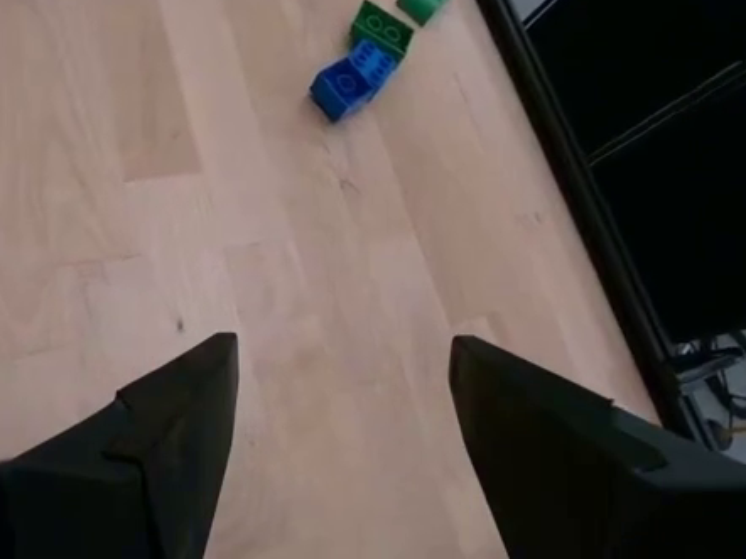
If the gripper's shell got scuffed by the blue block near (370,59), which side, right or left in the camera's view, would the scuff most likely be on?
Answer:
Right
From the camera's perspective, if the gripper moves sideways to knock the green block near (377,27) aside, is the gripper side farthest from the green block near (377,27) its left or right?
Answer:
Left
